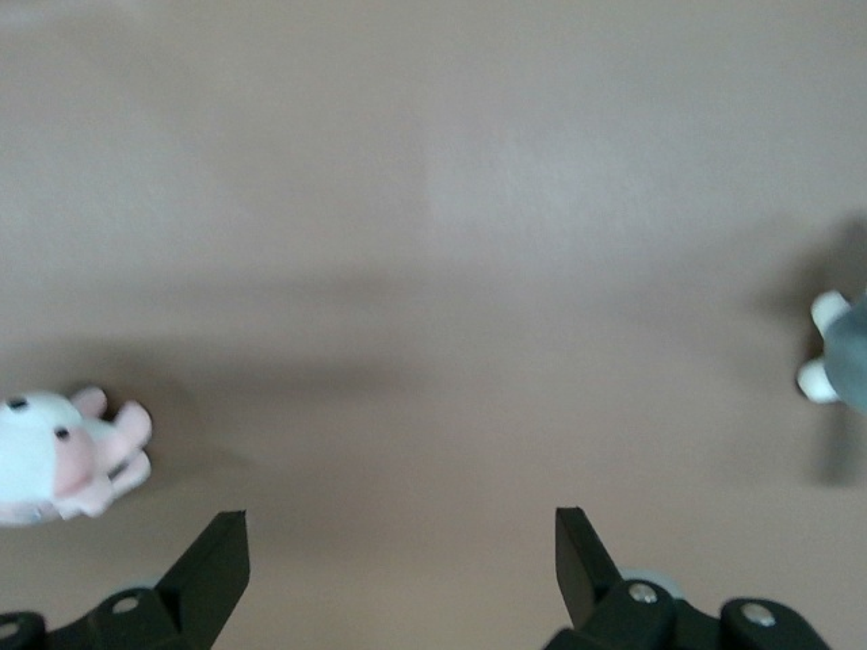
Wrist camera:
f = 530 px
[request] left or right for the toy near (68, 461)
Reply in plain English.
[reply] From the hand's current position, the toy near (68, 461) is to the left.
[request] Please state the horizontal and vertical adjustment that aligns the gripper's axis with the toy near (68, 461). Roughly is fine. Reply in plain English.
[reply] To line the gripper up with the toy near (68, 461) in its own frame, it should move 32 cm to the left and 9 cm down.
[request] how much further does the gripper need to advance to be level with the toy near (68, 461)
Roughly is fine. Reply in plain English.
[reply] In the gripper's forward direction, the gap from the tips to the toy near (68, 461) measures 29 cm.
